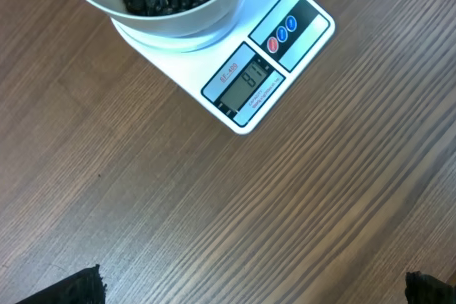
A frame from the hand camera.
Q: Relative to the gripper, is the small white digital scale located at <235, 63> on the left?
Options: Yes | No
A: Yes
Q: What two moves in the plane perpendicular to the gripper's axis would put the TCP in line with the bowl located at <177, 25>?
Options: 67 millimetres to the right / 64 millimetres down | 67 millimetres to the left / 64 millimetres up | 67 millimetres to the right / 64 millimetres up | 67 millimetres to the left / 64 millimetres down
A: 67 millimetres to the left / 64 millimetres up
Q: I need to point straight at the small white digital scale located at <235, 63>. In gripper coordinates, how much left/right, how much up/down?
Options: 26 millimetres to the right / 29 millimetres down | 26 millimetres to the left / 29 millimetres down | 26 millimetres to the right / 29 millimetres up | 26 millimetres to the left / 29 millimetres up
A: 26 millimetres to the left / 29 millimetres up
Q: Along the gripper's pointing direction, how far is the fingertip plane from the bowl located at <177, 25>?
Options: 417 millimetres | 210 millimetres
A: 210 millimetres
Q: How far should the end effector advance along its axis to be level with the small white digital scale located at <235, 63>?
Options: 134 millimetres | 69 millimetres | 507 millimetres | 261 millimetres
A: 261 millimetres
